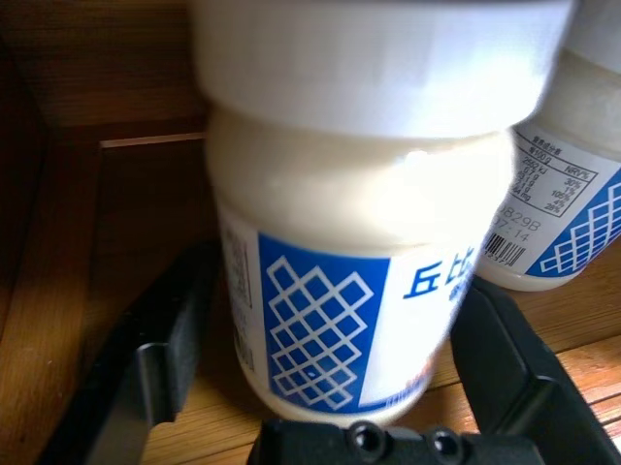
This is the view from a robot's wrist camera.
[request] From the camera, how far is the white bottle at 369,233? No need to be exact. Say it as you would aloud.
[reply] two inches
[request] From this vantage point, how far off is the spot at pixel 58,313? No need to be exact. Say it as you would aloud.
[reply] five inches
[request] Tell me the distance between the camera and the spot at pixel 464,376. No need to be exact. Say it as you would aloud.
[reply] four inches
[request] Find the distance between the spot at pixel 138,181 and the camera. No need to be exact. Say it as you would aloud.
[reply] seven inches
